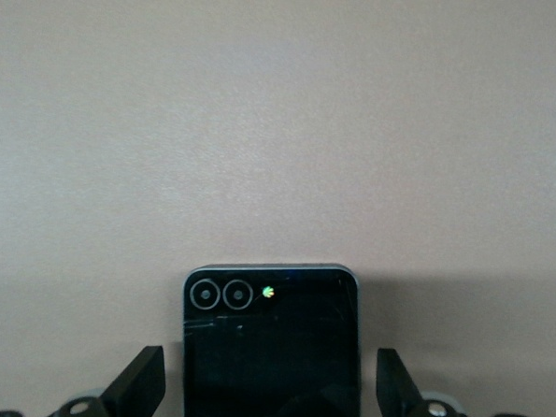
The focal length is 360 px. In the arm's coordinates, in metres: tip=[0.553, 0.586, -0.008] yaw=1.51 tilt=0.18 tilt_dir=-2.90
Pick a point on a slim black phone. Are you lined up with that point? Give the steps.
Slim black phone: pixel (271, 346)
Where the gripper would land: (273, 357)
Error right in the image ≈ 0.001 m
Error up in the image ≈ 0.010 m
Image right, in the arm's axes = (cos(yaw), sin(yaw)) = (cos(1.51), sin(1.51)) = (0.061, 0.998)
Image up, in the arm's axes = (-sin(yaw), cos(yaw)) = (-0.998, 0.061)
Move = error right × image right + error up × image up = 0.001 × (0.061, 0.998) + 0.010 × (-0.998, 0.061) = (-0.010, 0.002) m
Target = tip + move = (0.553, 0.586) + (-0.010, 0.002) = (0.543, 0.588) m
Length of the move = √((-0.010)² + 0.002²) = 0.010 m
Lined up (within 0.02 m)? 0.010 < 0.02, so yes
